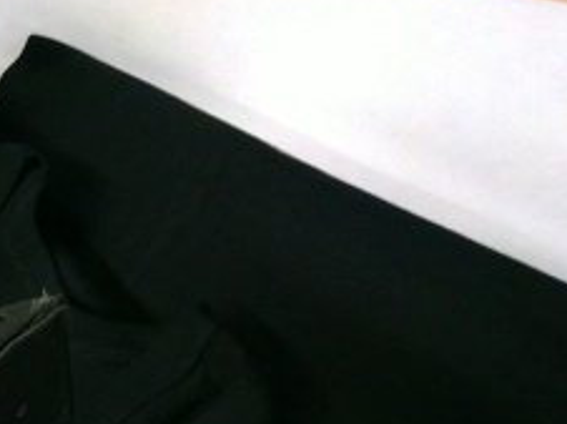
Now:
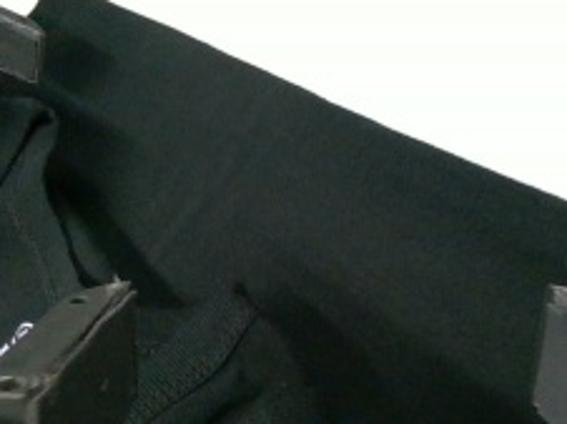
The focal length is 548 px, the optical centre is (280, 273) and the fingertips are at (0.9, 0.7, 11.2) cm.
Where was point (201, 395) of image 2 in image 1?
[175, 393]
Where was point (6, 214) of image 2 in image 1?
[1, 246]
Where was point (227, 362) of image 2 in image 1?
[195, 367]
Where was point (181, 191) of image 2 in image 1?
[156, 226]
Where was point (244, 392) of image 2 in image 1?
[209, 390]
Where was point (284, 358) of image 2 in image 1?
[241, 362]
